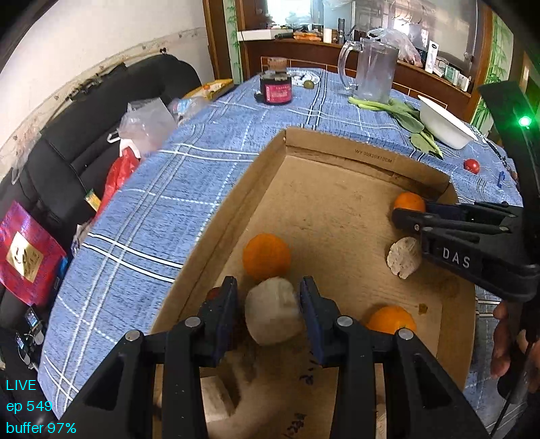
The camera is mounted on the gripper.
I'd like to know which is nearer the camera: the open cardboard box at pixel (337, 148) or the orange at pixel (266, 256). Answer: orange
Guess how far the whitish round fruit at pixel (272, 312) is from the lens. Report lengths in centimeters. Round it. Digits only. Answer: 10
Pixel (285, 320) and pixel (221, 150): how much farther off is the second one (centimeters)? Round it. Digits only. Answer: 15
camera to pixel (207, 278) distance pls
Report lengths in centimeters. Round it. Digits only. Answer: 14
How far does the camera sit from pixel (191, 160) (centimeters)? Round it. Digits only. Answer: 24
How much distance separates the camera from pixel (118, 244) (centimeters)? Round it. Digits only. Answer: 17
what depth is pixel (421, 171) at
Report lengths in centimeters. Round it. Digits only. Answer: 18
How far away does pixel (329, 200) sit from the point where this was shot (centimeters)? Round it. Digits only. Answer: 19
